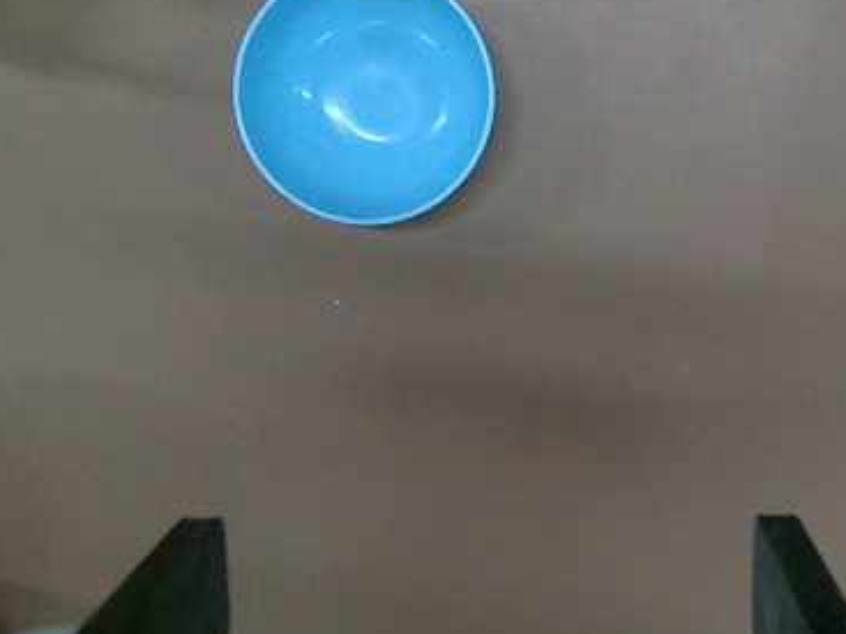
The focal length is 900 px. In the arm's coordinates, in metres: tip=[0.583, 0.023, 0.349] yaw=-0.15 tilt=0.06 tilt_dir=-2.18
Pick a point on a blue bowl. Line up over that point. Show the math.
Blue bowl: at (365, 81)
Where the gripper would land: (548, 217)
Gap right in the picture ≈ -0.100 m
Gap up in the picture ≈ 0.079 m
Picture right, in the arm's axes = (cos(yaw), sin(yaw)) = (cos(-0.15), sin(-0.15)) = (0.989, -0.149)
Picture up, in the arm's axes = (-sin(yaw), cos(yaw)) = (0.149, 0.989)
Move = gap right × picture right + gap up × picture up = -0.100 × (0.989, -0.149) + 0.079 × (0.149, 0.989) = (-0.087, 0.093) m
New position = tip + move = (0.583, 0.023) + (-0.087, 0.093) = (0.496, 0.116) m
Distance to move = √((-0.087)² + 0.093²) = 0.127 m
Lined up to begin with (within 0.02 m)? 0.127 ≥ 0.02, so no
